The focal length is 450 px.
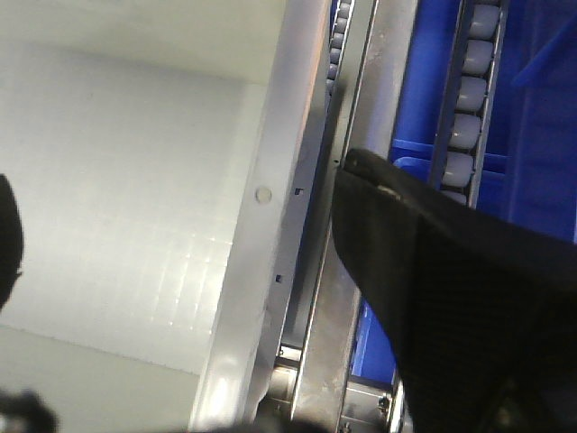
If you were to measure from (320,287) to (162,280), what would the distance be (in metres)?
0.156

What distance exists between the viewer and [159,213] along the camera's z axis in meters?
0.443

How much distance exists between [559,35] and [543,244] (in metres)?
0.308

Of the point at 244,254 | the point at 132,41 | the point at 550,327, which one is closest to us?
the point at 550,327

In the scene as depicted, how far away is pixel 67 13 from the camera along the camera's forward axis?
0.339 metres

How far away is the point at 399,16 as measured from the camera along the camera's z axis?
40.4cm

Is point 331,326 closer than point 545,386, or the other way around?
point 545,386

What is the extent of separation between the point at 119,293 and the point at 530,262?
0.420 meters

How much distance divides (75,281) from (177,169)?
0.150 metres

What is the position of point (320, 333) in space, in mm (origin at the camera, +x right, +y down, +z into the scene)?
(27, 107, 363)

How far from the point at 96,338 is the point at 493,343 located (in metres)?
0.418

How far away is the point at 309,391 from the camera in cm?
35.7

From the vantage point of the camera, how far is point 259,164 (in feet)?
0.540

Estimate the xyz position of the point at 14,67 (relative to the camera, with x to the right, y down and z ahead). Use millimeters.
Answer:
(-252, -126, 419)

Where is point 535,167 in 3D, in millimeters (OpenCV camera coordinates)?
(177, -25, 320)

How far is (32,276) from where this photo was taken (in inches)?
17.67

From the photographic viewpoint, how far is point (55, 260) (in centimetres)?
44.9

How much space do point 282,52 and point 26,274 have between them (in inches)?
15.68

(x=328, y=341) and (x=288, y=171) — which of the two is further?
(x=328, y=341)

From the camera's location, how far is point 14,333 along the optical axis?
1.378 feet

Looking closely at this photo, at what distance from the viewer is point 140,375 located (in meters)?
0.363

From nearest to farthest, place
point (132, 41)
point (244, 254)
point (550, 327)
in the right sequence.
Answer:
point (550, 327) → point (244, 254) → point (132, 41)

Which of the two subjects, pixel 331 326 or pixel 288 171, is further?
pixel 331 326
